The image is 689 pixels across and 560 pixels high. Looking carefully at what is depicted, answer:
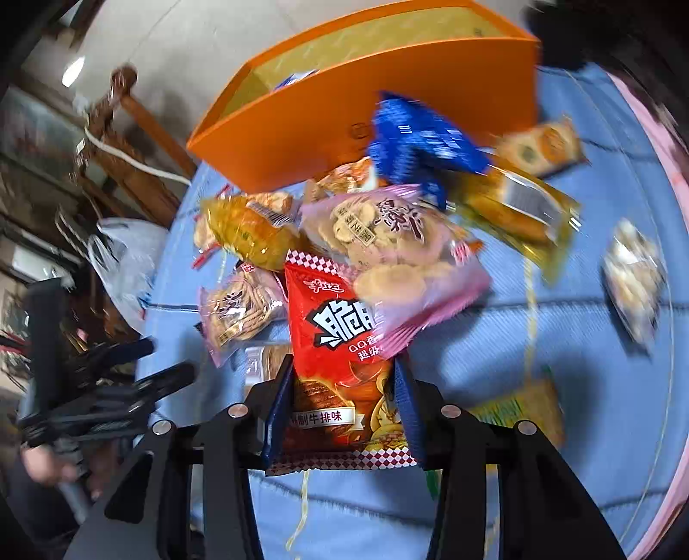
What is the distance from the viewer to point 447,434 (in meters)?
0.066

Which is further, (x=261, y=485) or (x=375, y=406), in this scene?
(x=261, y=485)

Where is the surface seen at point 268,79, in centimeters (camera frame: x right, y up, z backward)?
(-12.0, 33.4, -30.3)

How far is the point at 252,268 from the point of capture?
22.3 centimetres

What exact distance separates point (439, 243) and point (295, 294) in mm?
77

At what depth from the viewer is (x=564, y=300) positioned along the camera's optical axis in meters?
0.136

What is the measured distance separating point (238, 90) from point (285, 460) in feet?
1.326

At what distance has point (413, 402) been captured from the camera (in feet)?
0.264

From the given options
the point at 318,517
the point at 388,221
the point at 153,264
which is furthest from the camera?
the point at 153,264

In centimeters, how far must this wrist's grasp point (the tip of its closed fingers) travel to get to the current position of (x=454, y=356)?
7.8

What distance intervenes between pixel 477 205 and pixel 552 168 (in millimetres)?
85

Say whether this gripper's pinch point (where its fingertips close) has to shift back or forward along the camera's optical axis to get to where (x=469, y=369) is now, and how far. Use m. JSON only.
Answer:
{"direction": "forward", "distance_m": 0.026}

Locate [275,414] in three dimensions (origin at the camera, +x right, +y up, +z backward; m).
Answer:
(-0.022, -0.039, -0.077)

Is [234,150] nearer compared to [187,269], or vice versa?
[234,150]

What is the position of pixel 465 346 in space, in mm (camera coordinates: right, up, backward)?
(79, -35, -160)

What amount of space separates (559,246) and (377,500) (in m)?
0.227

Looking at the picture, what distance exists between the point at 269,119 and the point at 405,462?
0.253 m

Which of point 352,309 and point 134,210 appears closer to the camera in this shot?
point 352,309

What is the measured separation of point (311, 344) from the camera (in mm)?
111

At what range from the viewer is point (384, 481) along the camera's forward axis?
152 millimetres

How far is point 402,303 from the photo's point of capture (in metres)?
0.114

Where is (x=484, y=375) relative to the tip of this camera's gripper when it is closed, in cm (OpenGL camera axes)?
(8.8, -1.7, -2.0)

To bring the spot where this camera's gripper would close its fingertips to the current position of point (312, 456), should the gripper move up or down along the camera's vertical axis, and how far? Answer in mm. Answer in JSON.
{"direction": "down", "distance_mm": 31}

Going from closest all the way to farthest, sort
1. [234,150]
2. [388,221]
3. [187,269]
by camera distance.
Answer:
[388,221] < [234,150] < [187,269]

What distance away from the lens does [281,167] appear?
9.82 inches

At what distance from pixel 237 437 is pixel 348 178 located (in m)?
0.210

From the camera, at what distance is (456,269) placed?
0.407 feet
